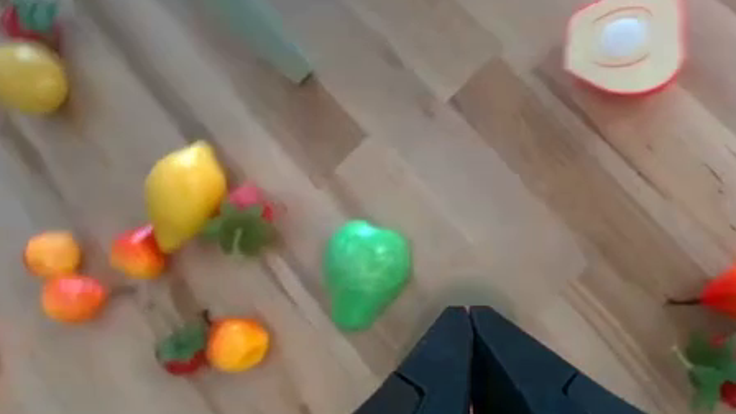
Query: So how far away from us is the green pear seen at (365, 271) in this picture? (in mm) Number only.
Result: 281
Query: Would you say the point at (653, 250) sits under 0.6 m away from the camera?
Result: yes
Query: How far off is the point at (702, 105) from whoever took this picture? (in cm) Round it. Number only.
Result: 25
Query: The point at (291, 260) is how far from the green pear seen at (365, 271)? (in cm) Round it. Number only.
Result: 6
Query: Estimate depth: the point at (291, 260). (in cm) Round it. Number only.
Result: 32
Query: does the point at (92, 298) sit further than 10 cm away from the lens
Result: yes
